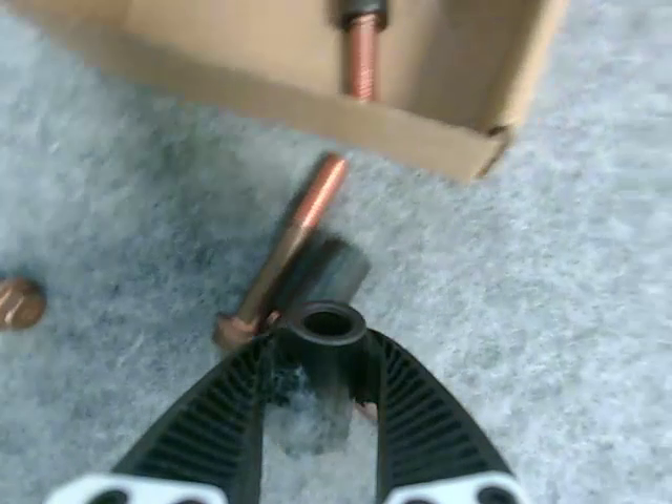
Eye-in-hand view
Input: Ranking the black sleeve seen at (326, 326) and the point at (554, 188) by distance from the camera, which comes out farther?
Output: the point at (554, 188)
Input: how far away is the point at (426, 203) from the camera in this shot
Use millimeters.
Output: 162 millimeters
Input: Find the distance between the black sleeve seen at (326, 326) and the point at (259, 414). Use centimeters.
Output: 3.1 centimeters
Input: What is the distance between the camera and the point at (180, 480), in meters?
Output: 0.076 meters
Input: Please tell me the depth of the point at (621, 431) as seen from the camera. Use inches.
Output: 6.0 inches
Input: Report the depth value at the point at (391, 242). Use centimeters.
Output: 16.3 centimeters
